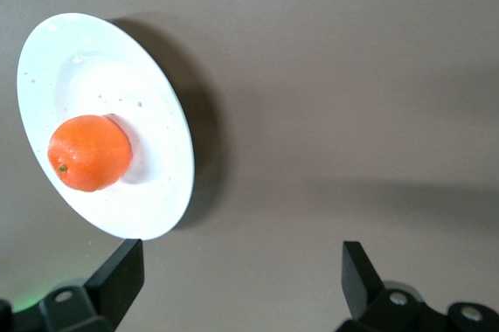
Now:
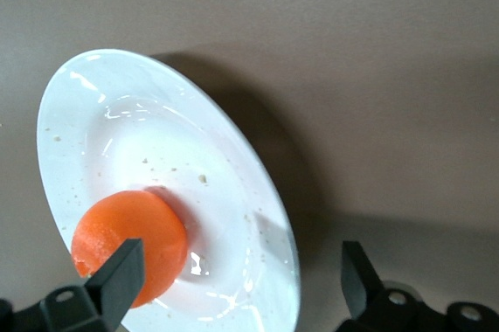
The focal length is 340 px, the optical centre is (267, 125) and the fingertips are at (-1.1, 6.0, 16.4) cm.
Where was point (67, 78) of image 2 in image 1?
[44, 32]
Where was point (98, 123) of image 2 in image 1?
[66, 68]
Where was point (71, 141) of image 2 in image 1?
[44, 83]
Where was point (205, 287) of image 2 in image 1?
[141, 184]
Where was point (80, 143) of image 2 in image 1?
[51, 84]
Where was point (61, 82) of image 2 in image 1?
[39, 35]
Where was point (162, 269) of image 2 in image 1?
[113, 162]
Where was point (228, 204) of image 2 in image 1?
[159, 129]
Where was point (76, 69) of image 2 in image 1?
[52, 26]
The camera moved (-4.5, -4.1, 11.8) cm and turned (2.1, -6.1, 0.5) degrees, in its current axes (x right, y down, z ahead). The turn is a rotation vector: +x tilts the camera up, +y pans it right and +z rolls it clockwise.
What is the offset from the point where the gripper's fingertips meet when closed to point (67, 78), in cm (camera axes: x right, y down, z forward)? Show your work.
Match in image 1: (44, 32)
Lens distortion: small, but the parallax is too slight for a reliable depth
Depth ≈ 21.3 cm
Right of the camera ≈ -12.7 cm
Down from the camera ≈ -3.0 cm
From the fingertips = (right, down, depth) - fingertips = (-12.7, -3.0, 21.3) - (-1.1, 6.0, 16.4) = (-11.6, -9.0, 4.9) cm
If I closed now, would that point be between the fingertips? no
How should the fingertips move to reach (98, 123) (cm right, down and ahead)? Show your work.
Match in image 1: (66, 68)
Lens distortion: small
With the camera's turn undone = (66, 68) rotated by (-2.1, 6.1, -0.5) degrees = (113, 85)
Parallax in y = 85 - 123 = -38 px
Pixels from centre = 85 - 125 = -40 px
Depth = (focal length * move down - pixels from centre * move ahead) / parallax = (340 * (-4.1) - (-40) * 11.8) / (-38) = (-1394 - (-472)) / (-38) = -922 / (-38) = 24.3 cm
Right of the camera ≈ -12.3 cm
Down from the camera ≈ -0.1 cm
From the fingertips = (right, down, depth) - fingertips = (-12.3, -0.1, 24.3) - (-1.1, 6.0, 16.4) = (-11.2, -6.1, 7.9) cm
If I closed now, would that point be between the fingertips? no
